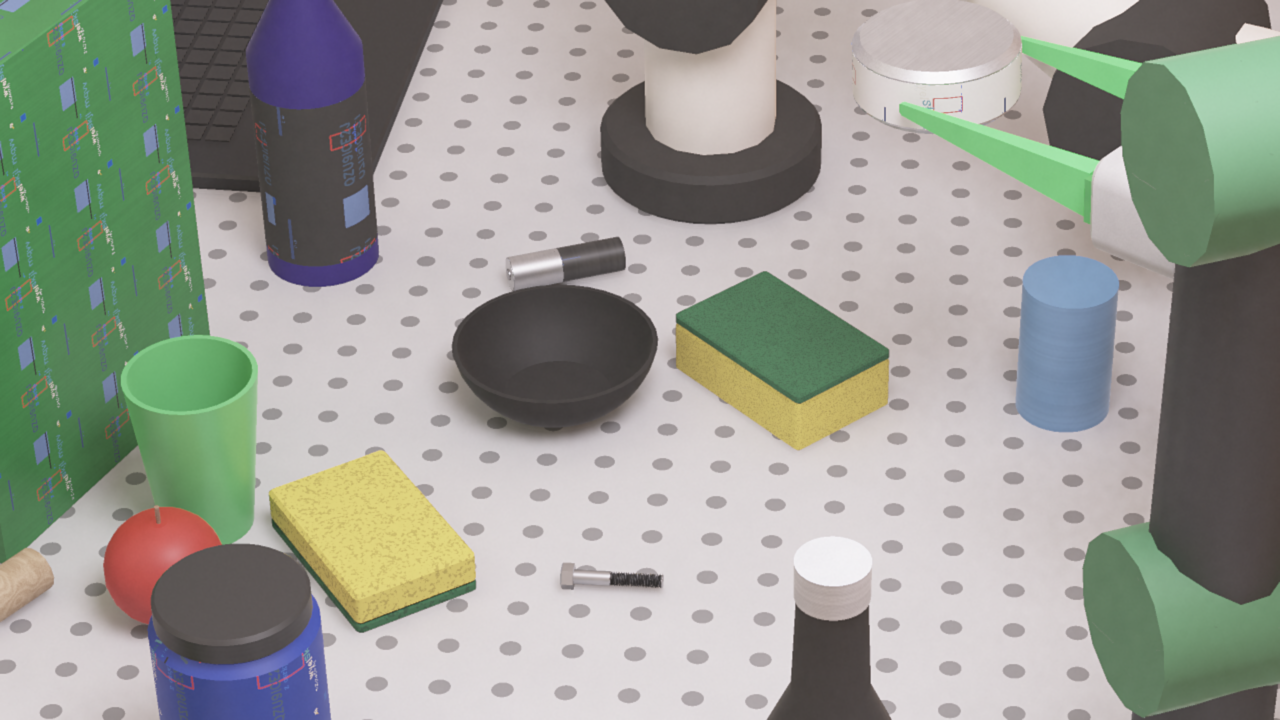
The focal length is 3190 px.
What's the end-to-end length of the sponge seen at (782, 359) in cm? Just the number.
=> 12
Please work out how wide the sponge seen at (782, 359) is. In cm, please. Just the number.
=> 8
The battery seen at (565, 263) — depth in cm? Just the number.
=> 191
